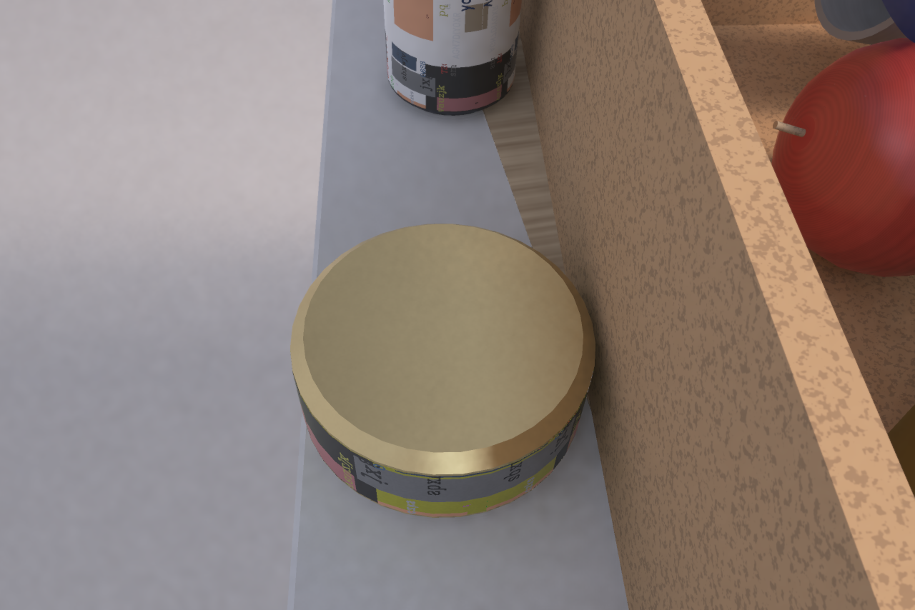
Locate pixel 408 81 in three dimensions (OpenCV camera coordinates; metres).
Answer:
(-0.019, -0.088, 0.322)

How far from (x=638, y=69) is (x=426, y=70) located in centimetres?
14.0

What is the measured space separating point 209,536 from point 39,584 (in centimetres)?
16.6

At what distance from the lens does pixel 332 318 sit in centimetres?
22.7

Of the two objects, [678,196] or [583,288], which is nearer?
[678,196]

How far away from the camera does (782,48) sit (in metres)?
0.362

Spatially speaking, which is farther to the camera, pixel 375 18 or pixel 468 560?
pixel 375 18

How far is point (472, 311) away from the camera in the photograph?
23.0 cm

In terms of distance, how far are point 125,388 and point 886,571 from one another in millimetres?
961

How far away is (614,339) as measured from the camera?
0.220 metres

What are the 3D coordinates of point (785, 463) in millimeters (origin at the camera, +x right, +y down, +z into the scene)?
(49, 23, 122)

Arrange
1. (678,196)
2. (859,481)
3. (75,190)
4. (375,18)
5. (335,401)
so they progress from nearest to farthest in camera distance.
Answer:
(859,481), (678,196), (335,401), (375,18), (75,190)

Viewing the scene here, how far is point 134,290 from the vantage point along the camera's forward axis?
104.1 centimetres

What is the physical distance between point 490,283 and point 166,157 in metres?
1.065

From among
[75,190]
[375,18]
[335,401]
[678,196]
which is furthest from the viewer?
[75,190]

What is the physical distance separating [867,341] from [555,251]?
10.6cm

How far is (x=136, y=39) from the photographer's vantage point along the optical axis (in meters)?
1.356

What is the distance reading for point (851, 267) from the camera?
263mm

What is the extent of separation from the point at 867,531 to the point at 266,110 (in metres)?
1.247

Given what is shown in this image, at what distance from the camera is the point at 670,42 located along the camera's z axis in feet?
0.544

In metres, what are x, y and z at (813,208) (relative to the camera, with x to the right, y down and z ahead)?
(0.110, -0.030, 0.253)

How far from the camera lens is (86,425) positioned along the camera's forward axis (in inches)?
36.35

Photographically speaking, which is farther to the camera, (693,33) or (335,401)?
(335,401)
